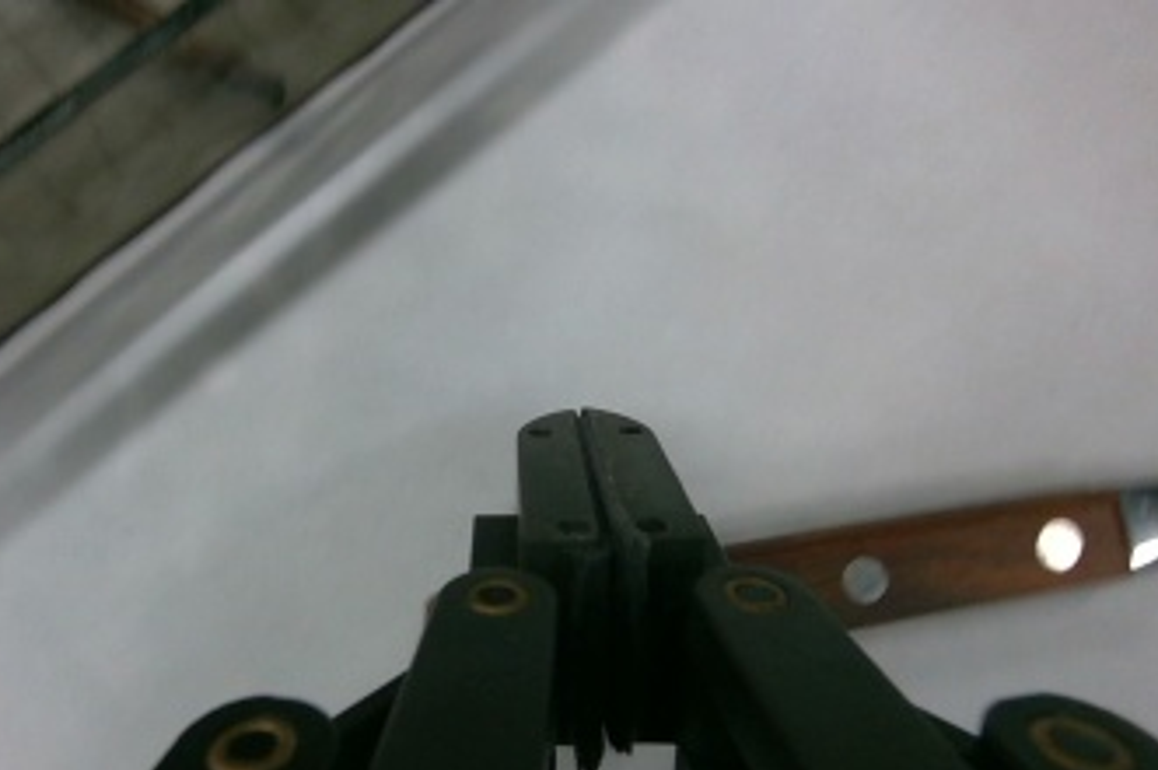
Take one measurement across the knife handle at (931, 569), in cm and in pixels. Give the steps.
Physical size ≈ 1.3 cm
Opposite edges: (923, 514), (938, 608)
Size in the image = sqrt((938 - 923)^2 + (608 - 514)^2) = 95 px
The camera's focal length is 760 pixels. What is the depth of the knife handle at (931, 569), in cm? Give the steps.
Depth = focal length * physical size / size in the image = 760 * 1.3 / 95 = 10.4 cm
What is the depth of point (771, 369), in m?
0.117
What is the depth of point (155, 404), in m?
0.122
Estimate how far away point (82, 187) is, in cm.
10.5
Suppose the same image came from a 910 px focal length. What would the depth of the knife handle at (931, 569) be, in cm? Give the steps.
Depth = focal length * physical size / size in the image = 910 * 1.3 / 95 = 12.5 cm
